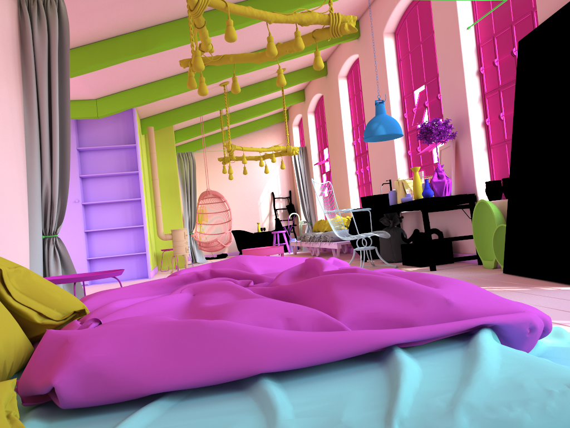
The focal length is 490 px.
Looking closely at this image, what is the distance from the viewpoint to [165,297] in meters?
1.84

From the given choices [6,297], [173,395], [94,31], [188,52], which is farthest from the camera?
[188,52]

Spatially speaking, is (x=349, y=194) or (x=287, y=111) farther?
(x=287, y=111)

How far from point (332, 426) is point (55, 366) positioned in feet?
2.15

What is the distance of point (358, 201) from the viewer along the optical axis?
32.8ft

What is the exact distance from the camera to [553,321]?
2608 mm

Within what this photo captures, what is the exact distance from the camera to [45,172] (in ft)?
13.1

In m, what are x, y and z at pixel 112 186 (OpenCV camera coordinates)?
(-3.05, -0.59, 8.70)

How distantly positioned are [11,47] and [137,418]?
3731mm

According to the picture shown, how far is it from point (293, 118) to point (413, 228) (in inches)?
296

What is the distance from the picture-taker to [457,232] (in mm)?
6146

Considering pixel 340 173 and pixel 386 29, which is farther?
pixel 340 173

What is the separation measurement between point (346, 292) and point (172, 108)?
29.6 feet

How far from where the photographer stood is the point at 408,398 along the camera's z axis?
112 centimetres

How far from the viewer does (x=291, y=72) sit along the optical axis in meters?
10.4

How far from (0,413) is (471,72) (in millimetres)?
5857

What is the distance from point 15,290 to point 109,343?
75cm

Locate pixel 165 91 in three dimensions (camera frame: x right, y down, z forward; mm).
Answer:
(-1926, -2062, 7927)

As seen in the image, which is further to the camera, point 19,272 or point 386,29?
point 386,29

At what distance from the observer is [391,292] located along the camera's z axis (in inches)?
60.9

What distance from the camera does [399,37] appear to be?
764 centimetres

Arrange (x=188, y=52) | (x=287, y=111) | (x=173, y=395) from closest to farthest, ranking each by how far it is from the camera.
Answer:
1. (x=173, y=395)
2. (x=188, y=52)
3. (x=287, y=111)

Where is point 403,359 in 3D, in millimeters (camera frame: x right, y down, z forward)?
(313, 369, 1308)
